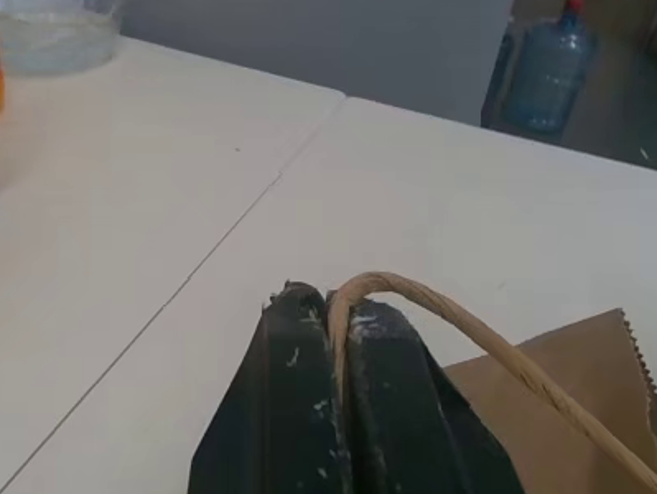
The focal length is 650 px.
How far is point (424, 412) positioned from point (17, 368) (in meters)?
0.331

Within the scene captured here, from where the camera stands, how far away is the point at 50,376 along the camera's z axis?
33.9cm

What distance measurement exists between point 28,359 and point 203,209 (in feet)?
0.599

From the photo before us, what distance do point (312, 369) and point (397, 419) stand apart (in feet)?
0.037

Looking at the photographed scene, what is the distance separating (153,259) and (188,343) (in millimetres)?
84

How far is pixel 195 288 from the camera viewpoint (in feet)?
1.352

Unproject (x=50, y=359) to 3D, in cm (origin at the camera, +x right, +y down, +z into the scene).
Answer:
(-15.4, 6.3, 34.9)

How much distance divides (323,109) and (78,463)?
1.522ft

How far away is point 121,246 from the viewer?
439 millimetres

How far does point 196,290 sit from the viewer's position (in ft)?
1.348

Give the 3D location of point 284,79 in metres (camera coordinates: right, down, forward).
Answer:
(-0.050, -0.188, 0.735)

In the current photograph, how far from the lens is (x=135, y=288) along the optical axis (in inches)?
15.97

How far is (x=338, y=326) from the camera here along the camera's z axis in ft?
0.266

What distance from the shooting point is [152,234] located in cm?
45.5

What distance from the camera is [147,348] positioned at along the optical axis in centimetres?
36.5

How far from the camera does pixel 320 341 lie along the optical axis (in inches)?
3.03

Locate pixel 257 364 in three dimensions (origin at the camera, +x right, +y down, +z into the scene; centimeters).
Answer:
(-0.8, 1.3, 7.4)

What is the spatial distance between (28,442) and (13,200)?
0.230 metres
